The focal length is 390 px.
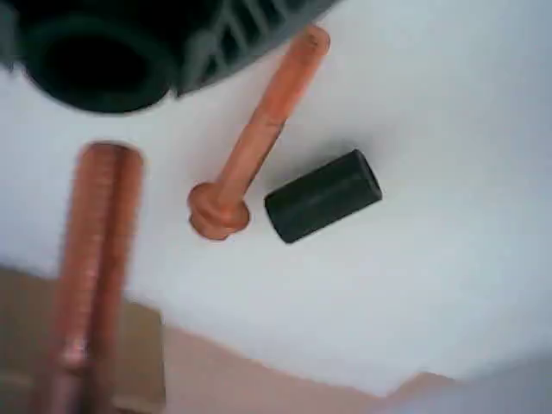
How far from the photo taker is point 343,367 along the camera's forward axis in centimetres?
20.3

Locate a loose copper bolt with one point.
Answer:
(251, 147)

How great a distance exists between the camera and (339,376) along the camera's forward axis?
20.3 centimetres

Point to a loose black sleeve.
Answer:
(324, 197)
